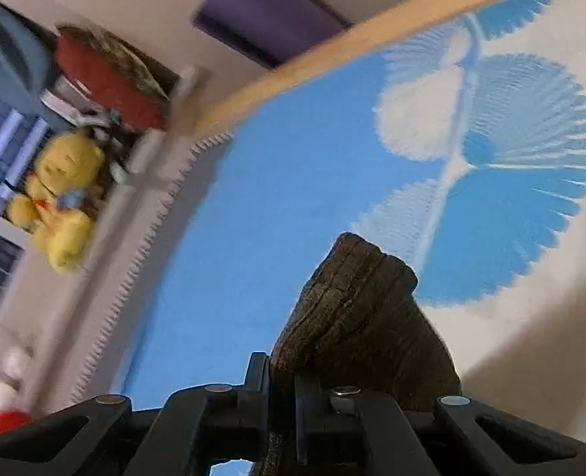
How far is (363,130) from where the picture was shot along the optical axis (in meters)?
0.613

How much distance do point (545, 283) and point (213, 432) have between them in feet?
0.921

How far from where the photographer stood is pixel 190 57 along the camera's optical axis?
4.389 feet

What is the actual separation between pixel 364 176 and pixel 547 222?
0.268 metres

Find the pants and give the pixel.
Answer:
(353,316)

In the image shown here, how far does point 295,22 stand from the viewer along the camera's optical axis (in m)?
1.143

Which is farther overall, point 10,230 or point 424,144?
point 10,230

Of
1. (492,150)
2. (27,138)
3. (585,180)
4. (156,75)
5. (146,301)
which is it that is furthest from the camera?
(27,138)

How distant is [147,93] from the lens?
4.243 ft

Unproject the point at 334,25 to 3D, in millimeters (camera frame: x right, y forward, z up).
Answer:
(106, 1186, 538)

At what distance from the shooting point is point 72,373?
122.5cm

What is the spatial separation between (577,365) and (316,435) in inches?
9.26

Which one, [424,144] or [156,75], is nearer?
[424,144]

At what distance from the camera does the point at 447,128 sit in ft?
1.539

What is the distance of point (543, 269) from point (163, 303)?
30.74 inches

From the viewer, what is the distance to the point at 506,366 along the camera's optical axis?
0.973 feet

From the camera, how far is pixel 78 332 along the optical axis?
1.240 m

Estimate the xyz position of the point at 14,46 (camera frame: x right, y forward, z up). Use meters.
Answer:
(-1.036, 1.569, 0.726)
